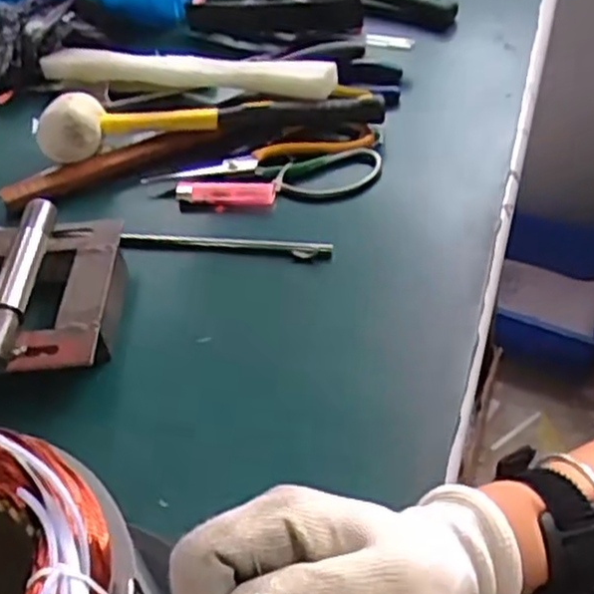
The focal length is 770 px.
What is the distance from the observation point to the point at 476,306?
1.721ft

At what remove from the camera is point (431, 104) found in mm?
679

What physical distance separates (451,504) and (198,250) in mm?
321

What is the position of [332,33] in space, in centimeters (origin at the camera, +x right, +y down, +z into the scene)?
(3.4, -25.1, 71.8)

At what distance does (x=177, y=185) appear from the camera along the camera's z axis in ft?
2.06

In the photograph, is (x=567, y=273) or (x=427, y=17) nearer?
(x=427, y=17)

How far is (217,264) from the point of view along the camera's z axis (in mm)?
566

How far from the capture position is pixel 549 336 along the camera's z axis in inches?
52.68

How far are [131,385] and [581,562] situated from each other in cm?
30.0

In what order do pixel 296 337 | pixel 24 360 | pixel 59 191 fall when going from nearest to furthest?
pixel 24 360 < pixel 296 337 < pixel 59 191

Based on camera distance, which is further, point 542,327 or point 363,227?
point 542,327

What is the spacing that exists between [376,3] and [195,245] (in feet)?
1.16

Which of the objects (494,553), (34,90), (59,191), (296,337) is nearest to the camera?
(494,553)

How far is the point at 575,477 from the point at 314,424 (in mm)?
199

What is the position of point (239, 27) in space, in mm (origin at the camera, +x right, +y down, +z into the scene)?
(-59, -279, 782)

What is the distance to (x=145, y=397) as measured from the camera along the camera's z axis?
50.8 cm

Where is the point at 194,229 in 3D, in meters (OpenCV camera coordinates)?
(-0.078, -0.052, 0.590)

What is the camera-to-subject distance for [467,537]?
11.75 inches

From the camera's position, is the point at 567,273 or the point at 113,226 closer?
the point at 113,226

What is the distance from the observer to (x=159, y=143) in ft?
2.11

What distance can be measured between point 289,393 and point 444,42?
0.41m

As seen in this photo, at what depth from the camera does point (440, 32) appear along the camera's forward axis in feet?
2.48

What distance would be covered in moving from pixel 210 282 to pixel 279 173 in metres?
0.12
